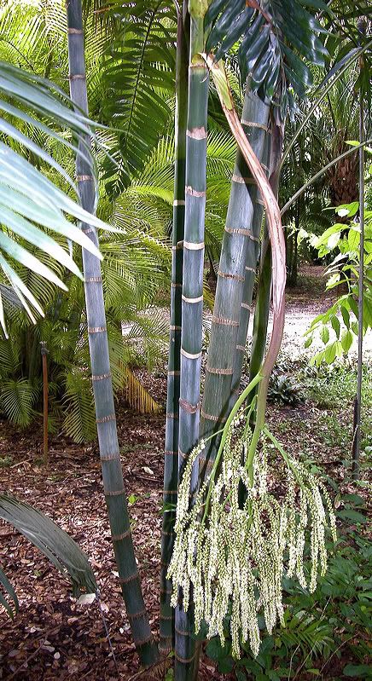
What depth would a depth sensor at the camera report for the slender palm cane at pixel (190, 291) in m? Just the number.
2.4
